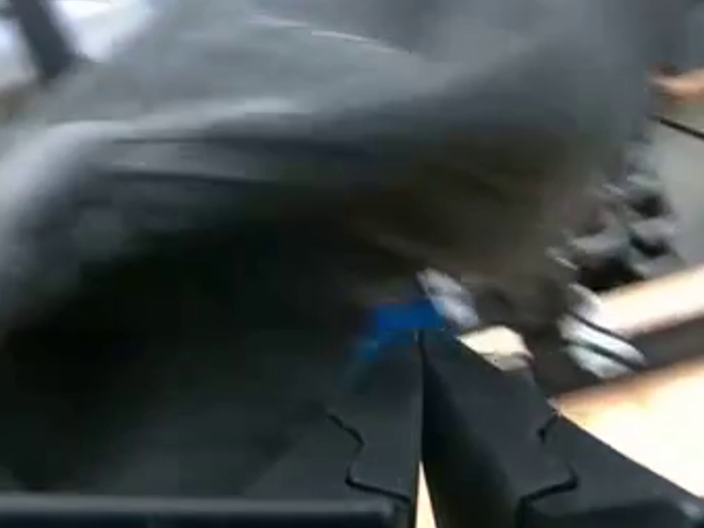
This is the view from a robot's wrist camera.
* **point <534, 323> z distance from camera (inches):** 28
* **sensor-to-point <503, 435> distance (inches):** 3
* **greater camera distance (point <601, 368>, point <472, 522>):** point <601, 368>
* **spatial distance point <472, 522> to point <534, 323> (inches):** 26
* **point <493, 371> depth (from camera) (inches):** 3
